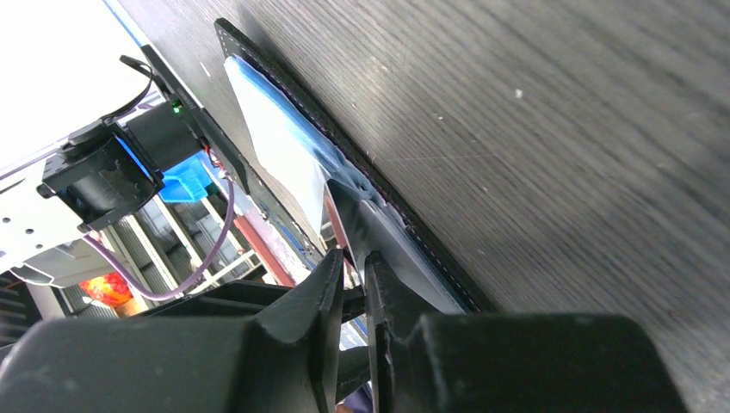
**Is point <565, 264> more in the foreground than point <281, 25>? Yes or no?**
Yes.

**Is point <335, 158> more in the foreground than point <292, 299>? Yes or no?**
No.

**Is point <317, 158> more in the foreground than point <273, 327>? Yes or no?**
No.

**What distance separates point <565, 264> from point <335, 158>? (Unit: inches) Round it.**
3 inches.

**What distance separates point <301, 73> from the camera? (Unit: inches) Round it.**
5 inches.

